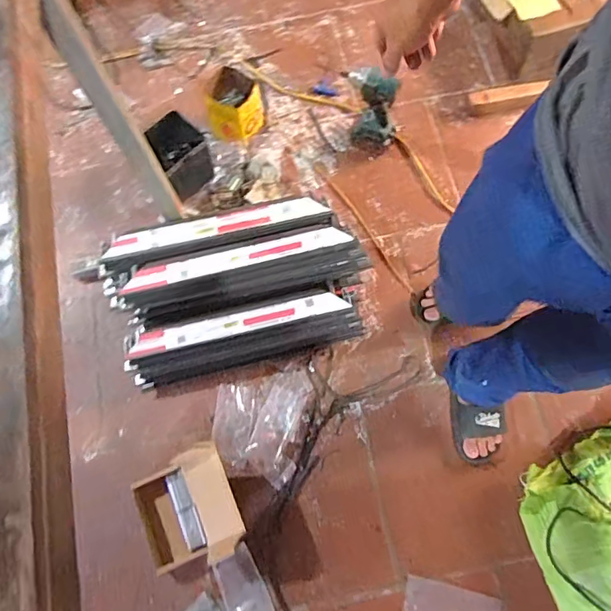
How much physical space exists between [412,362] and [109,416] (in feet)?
2.489

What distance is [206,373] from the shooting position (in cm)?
122.6

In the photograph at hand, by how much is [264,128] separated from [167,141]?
27.5cm

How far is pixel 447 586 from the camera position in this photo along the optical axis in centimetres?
106.9

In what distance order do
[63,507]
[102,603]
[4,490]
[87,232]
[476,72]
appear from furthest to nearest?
[476,72], [87,232], [102,603], [63,507], [4,490]

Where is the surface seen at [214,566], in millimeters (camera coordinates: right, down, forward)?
(-189, 544, 1054)

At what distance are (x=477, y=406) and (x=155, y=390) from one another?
75.2 centimetres

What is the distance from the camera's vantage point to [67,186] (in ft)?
4.644

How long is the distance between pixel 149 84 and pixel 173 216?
1.498 feet

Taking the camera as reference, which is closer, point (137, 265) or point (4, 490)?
point (4, 490)

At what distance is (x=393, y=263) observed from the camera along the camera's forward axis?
1319 millimetres

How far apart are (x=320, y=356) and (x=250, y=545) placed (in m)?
0.451

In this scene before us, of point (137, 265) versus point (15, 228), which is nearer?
point (15, 228)

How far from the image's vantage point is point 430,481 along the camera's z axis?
3.803 ft

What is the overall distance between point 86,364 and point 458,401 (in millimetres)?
928

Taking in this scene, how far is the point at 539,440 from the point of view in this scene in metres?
1.143

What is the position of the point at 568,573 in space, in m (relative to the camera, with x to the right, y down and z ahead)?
(0.519, 0.530, 1.001)

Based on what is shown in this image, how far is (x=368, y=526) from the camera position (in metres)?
1.128

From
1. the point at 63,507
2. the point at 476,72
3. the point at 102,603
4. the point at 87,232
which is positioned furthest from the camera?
the point at 476,72

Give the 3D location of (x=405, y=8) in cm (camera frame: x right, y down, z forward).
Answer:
(11.1, -33.0, 56.4)

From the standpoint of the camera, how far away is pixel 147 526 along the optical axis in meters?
1.135

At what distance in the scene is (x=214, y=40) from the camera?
5.183ft
